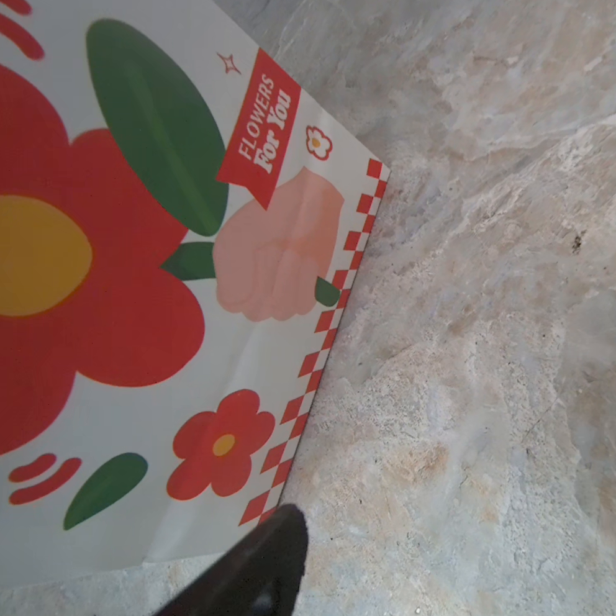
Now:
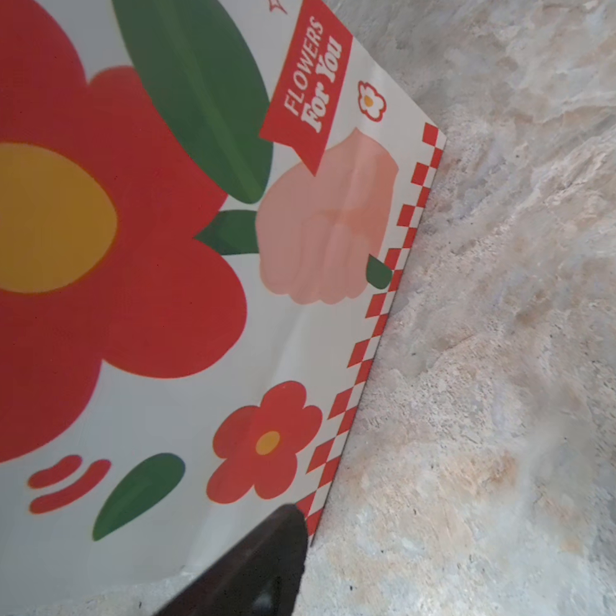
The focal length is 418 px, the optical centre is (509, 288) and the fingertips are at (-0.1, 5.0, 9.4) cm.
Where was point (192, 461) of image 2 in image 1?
[154, 460]
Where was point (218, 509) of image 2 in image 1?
[177, 505]
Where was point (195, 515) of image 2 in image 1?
[156, 510]
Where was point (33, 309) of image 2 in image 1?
[19, 330]
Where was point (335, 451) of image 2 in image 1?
[288, 453]
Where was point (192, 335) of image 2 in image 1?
[156, 350]
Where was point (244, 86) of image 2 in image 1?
[203, 138]
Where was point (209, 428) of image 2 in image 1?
[170, 431]
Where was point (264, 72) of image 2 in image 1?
[221, 125]
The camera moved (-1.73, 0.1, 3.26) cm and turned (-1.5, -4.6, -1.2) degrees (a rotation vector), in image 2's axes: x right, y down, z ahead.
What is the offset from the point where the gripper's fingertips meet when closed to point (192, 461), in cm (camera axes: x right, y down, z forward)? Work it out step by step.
In image 1: (154, 460)
Lens distortion: small, but non-square pixels can throw off triangulation
Depth: about 14.4 cm
Right of the camera: about -10.9 cm
Down from the camera: about 5.5 cm
From the fingertips = (right, down, depth) - fingertips = (-10.9, 5.5, 14.4) - (-0.1, 5.0, 9.4) = (-10.8, 0.5, 5.0) cm
Would the fingertips close on that exact spot? no
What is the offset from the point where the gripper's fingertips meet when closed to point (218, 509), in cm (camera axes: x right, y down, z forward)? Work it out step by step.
In image 1: (177, 505)
Lens distortion: small
Without the rotation = (177, 505) rotated by (1.5, 4.6, 1.2) degrees = (228, 473)
Shift in y = 473 - 509 = -36 px
Pixels from centre = 473 - 288 = 185 px
Depth = (focal length * move down - pixels from centre * move ahead) / shift = (418 * 0.1 - 185 * 3.26) / (-36) = (41.8 - 603.1) / (-36) = -561.3 / (-36) = 15.6 cm
Right of the camera: about -10.8 cm
Down from the camera: about 7.7 cm
From the fingertips = (right, down, depth) - fingertips = (-10.8, 7.7, 15.6) - (-0.1, 5.0, 9.4) = (-10.7, 2.7, 6.2) cm
Would the fingertips close on that exact spot? no
